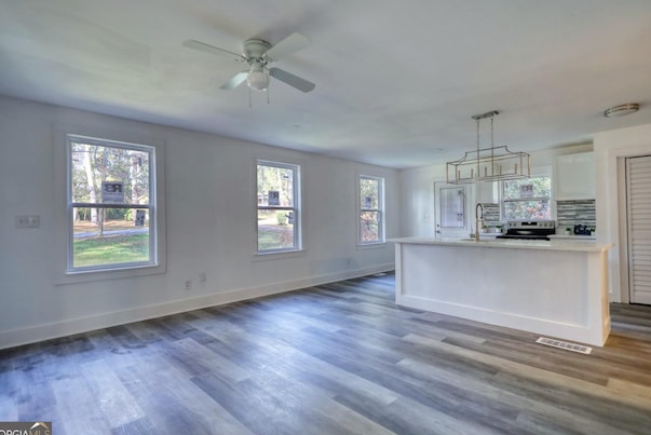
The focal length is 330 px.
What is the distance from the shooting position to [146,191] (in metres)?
4.17

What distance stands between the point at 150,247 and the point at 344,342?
8.87 ft

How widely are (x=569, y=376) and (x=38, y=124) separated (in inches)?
208

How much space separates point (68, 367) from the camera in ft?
9.13

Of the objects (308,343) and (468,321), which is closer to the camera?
(308,343)

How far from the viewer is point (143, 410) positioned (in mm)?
2158

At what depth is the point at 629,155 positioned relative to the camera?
14.5 feet

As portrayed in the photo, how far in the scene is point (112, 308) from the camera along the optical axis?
12.7ft

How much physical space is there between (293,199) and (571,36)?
429 cm

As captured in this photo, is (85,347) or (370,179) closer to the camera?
(85,347)

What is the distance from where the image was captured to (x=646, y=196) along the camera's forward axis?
4.34 meters

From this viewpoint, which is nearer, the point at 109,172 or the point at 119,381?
the point at 119,381

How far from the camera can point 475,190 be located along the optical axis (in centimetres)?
651

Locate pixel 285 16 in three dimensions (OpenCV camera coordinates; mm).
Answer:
(-236, -1194, 1971)

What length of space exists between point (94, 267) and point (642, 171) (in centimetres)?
692

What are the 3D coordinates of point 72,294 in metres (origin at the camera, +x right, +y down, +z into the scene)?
(-2.71, 0.82, 3.61)

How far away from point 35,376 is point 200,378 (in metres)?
1.31

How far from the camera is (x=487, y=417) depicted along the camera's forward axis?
201cm

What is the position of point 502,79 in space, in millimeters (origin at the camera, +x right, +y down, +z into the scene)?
(1530, -1193, 2852)

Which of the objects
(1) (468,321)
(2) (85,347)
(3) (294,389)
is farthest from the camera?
(1) (468,321)

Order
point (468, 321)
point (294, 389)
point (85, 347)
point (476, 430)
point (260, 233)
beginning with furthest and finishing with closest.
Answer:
point (260, 233) → point (468, 321) → point (85, 347) → point (294, 389) → point (476, 430)

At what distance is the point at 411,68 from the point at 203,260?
3549 mm

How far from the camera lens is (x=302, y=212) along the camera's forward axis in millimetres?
5800
